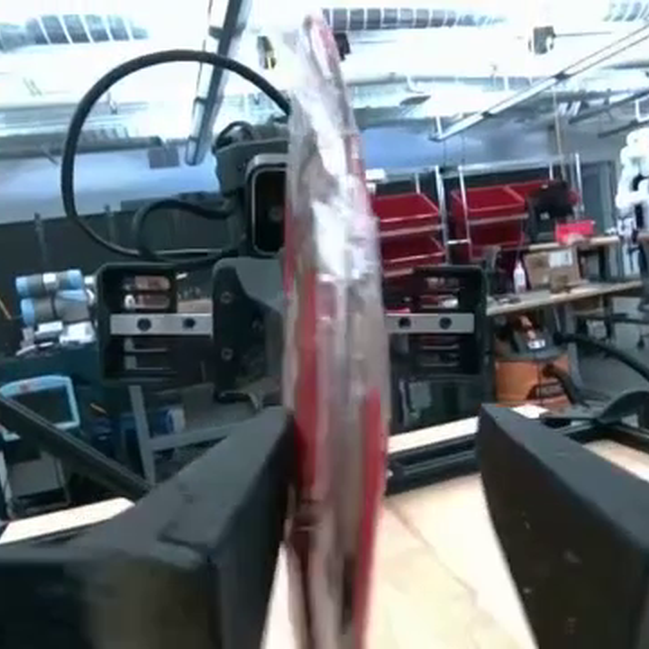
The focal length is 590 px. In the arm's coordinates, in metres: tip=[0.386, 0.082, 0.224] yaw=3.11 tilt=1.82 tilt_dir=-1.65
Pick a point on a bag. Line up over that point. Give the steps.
Bag: pixel (332, 363)
Spot straight below the gripper: (380, 425)
Error right in the image ≈ -0.007 m
Error up in the image ≈ -0.013 m (measured parallel to the ground, though from here the point appears above the landing spot)
Image right, in the arm's axes = (cos(yaw), sin(yaw)) = (cos(3.11), sin(3.11)) = (-1.000, 0.032)
Image up, in the arm's axes = (-sin(yaw), cos(yaw)) = (-0.032, -1.000)
Move = error right × image right + error up × image up = -0.007 × (-1.000, 0.032) + (-0.013) × (-0.032, -1.000) = (0.007, 0.013) m
Target = tip + move = (0.386, 0.082) + (0.007, 0.013) = (0.393, 0.095) m
Distance to move = √(0.007² + 0.013²) = 0.015 m
Lined up already (within 0.02 m)? 0.015 < 0.02, so yes
